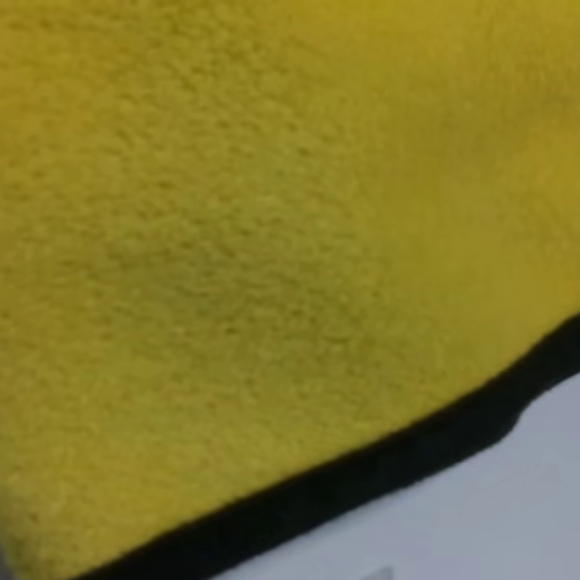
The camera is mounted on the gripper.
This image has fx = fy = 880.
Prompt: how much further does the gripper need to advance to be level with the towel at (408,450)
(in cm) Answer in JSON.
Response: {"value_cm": 3.0}

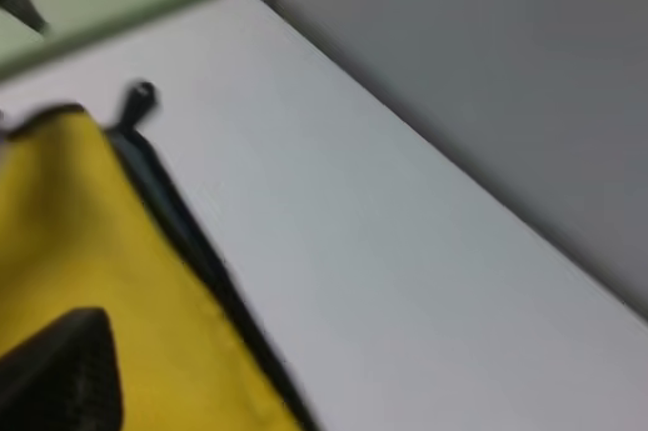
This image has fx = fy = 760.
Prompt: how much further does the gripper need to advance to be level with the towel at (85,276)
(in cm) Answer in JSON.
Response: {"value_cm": 22.4}

